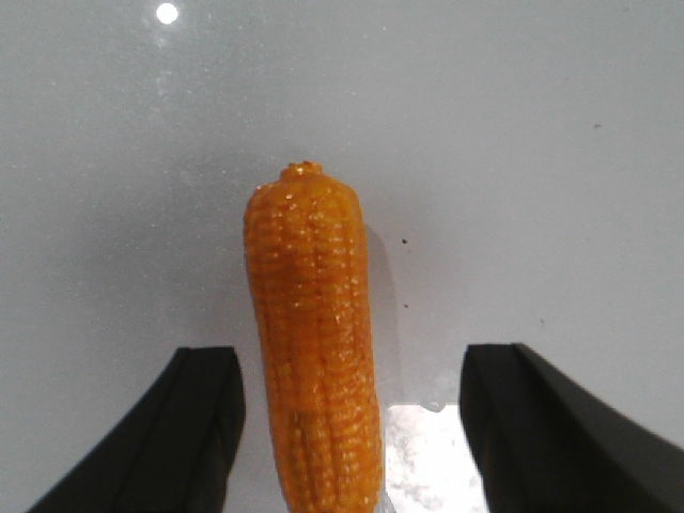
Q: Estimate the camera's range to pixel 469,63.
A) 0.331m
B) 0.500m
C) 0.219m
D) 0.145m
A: C
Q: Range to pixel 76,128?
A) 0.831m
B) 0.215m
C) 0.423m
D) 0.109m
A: B
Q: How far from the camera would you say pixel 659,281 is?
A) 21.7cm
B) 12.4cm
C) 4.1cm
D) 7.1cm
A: A
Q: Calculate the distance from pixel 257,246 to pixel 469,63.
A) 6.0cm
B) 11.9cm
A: B
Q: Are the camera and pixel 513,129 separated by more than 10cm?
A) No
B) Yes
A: B
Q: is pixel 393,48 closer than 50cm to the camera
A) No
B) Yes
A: B
